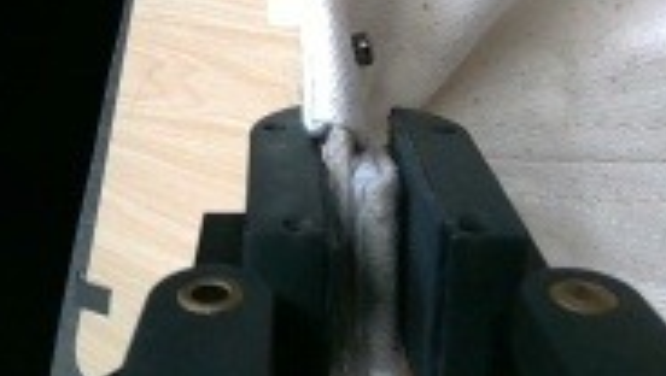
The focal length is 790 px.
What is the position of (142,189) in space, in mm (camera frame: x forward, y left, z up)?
(582, 142, -1)

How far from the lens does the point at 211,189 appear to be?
537mm

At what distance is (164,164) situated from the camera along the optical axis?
1.861 feet

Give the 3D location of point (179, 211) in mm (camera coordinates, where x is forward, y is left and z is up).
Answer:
(557, 110, -16)

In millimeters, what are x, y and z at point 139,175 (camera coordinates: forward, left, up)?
(584, 146, 10)

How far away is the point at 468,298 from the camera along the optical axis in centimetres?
7.7

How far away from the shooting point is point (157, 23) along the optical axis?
0.574 m

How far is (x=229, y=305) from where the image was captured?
0.231 ft

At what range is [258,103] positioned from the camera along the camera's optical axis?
0.511 meters

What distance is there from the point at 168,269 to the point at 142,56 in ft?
0.530

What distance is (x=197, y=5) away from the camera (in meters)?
0.546

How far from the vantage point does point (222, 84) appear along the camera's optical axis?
53.1cm

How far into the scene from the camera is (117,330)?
59.9 cm
